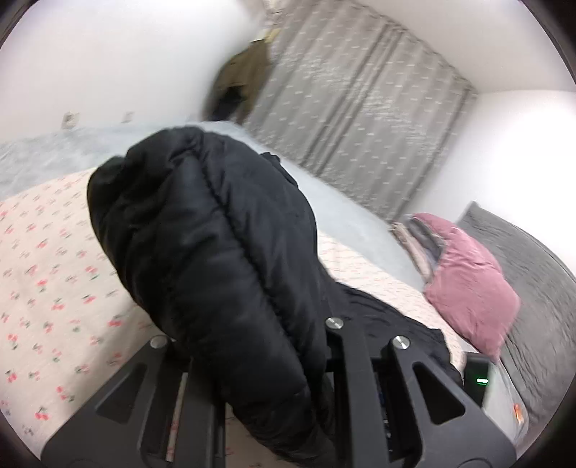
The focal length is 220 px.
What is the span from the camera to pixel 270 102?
2.172m

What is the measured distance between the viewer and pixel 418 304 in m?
0.599

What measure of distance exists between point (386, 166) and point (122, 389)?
2.572 metres

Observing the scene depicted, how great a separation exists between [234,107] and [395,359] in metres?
2.609

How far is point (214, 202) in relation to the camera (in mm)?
68

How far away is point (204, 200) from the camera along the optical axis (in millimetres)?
66

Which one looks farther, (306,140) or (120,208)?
(306,140)

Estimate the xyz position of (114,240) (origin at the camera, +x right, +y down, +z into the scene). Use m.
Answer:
(-0.061, 0.004, 0.066)

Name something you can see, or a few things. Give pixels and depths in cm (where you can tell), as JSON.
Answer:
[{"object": "cherry-print sheet", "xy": [47, 288]}, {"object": "grey quilt", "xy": [533, 288]}, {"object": "hanging olive coat", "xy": [241, 79], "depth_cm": 185.5}, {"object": "pink pillow", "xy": [468, 288]}]

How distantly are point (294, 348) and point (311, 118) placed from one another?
2.447 meters

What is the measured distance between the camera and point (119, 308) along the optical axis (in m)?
0.186

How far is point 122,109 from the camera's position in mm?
1077

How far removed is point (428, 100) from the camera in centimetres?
180.0

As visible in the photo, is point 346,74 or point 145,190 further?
point 346,74

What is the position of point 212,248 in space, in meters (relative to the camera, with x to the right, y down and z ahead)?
(-0.020, 0.005, 0.062)

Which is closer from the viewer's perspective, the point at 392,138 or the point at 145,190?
the point at 145,190

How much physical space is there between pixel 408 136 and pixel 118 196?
2.656 meters

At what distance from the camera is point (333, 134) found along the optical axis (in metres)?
2.169
